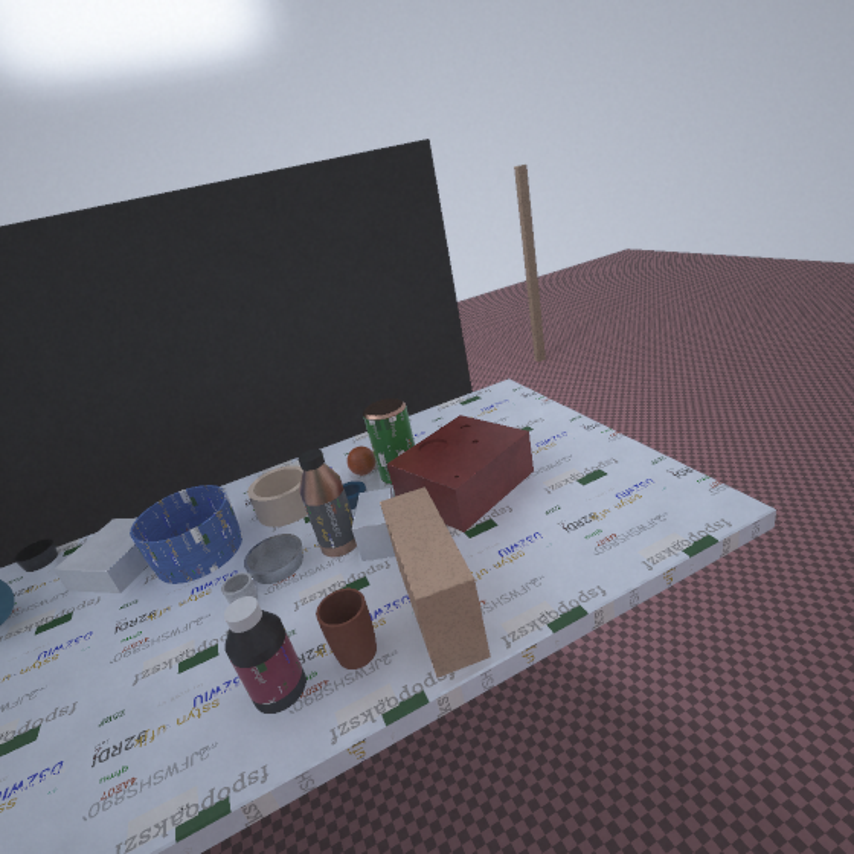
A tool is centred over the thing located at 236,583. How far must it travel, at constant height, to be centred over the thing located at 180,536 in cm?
approx. 15.3 centimetres
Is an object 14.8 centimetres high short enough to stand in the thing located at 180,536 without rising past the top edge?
no
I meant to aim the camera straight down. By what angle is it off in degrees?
approx. 64 degrees
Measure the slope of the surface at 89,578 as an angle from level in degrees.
approx. 89 degrees
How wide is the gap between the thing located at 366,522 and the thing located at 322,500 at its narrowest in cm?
approx. 0.9 centimetres
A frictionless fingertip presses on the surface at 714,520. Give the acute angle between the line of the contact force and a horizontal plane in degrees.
approx. 90 degrees
